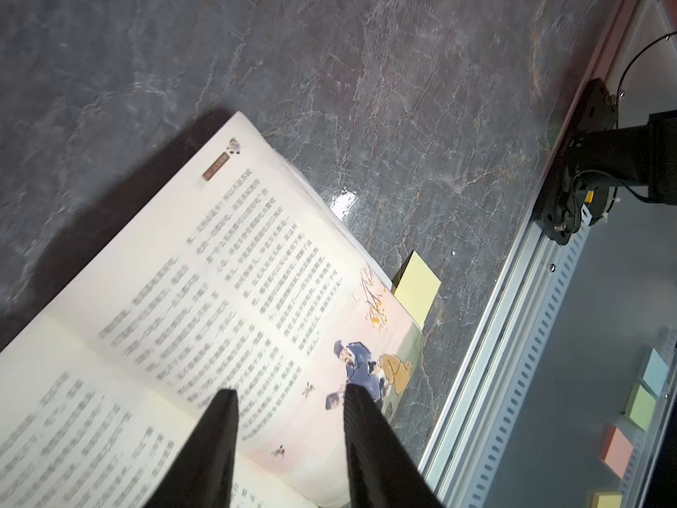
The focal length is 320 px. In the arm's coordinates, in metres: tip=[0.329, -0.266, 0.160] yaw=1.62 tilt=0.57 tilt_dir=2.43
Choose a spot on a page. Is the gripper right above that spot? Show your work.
Page: pixel (223, 295)
Spot straight below the gripper: (216, 294)
Error right in the image ~ 0.005 m
Error up in the image ~ -0.001 m
Image right, in the arm's axes = (cos(yaw), sin(yaw)) = (cos(1.62), sin(1.62)) = (-0.049, 0.999)
Image up, in the arm's axes = (-sin(yaw), cos(yaw)) = (-0.999, -0.049)
Move = error right * image right + error up * image up = 0.005 * (-0.049, 0.999) + (-0.001) * (-0.999, -0.049) = (0.001, 0.005) m
New position = tip + move = (0.329, -0.266) + (0.001, 0.005) = (0.330, -0.261) m
Length of the move = sqrt(0.001**2 + 0.005**2) = 0.005 m
Lined up (within 0.02 m)? 0.005 < 0.02, so yes
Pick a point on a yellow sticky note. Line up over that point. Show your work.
Yellow sticky note: pixel (417, 289)
Spot straight below the gripper: (216, 294)
Error right in the image ~ 0.197 m
Error up in the image ~ -0.027 m
Image right, in the arm's axes = (cos(yaw), sin(yaw)) = (cos(1.62), sin(1.62)) = (-0.049, 0.999)
Image up, in the arm's axes = (-sin(yaw), cos(yaw)) = (-0.999, -0.049)
Move = error right * image right + error up * image up = 0.197 * (-0.049, 0.999) + (-0.027) * (-0.999, -0.049) = (0.017, 0.198) m
New position = tip + move = (0.329, -0.266) + (0.017, 0.198) = (0.346, -0.068) m
Length of the move = sqrt(0.017**2 + 0.198**2) = 0.199 m
Lined up before moving (within 0.02 m)? 0.199 >= 0.02, so no
